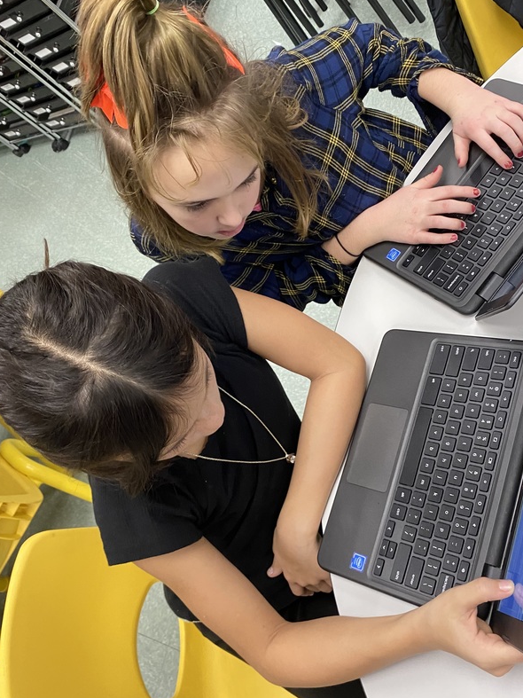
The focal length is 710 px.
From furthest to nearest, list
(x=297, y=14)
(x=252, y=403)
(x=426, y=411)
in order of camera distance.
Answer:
1. (x=297, y=14)
2. (x=252, y=403)
3. (x=426, y=411)

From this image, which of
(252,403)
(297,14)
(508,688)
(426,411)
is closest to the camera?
(508,688)

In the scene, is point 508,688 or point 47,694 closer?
point 508,688

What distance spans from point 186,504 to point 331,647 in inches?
9.0

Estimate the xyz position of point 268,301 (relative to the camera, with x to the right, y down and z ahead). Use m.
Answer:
(0.01, -0.06, 0.95)

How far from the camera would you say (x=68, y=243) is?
7.92 ft

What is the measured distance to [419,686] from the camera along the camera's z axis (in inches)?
28.0

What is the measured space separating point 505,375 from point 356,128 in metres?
0.49

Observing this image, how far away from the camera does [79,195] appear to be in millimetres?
2507

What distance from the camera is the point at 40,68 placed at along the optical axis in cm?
229

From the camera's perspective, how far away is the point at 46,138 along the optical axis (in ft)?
8.95

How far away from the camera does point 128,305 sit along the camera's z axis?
0.71 meters

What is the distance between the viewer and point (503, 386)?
0.77 metres

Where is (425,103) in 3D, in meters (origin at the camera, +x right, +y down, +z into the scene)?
(0.26, -0.39, 1.12)

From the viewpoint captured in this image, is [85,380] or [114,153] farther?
[114,153]

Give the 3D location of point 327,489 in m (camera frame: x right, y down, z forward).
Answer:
(0.08, 0.17, 0.85)

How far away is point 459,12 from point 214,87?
1.82ft

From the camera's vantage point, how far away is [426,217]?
90 cm

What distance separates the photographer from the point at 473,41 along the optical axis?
1151 mm

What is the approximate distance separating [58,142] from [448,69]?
75.3 inches

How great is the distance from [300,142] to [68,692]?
0.78m

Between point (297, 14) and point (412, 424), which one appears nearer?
point (412, 424)

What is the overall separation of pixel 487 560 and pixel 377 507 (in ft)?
0.44
